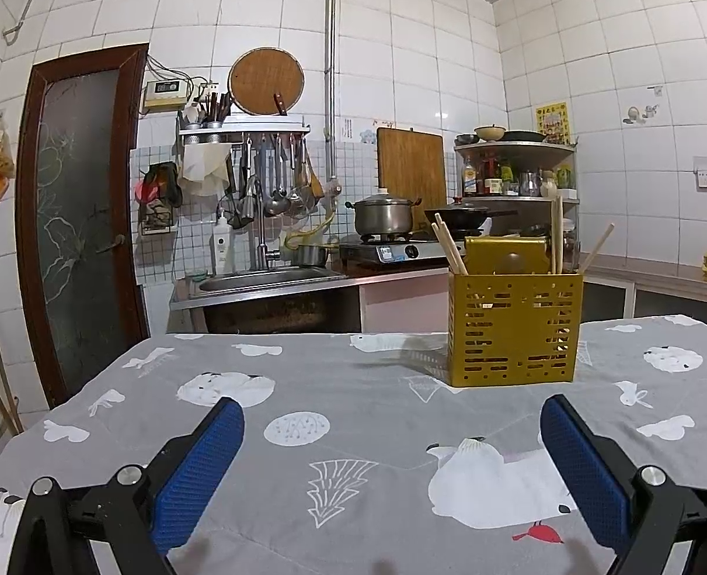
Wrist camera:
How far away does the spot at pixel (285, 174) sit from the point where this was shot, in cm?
156.9 cm
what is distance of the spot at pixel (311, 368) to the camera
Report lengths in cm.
45.1 cm
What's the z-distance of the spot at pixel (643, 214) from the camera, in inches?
56.5 in
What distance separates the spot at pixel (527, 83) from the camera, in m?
1.961 m
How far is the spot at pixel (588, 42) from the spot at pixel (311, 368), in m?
2.376 m
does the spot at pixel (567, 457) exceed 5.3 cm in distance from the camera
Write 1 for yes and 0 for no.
1
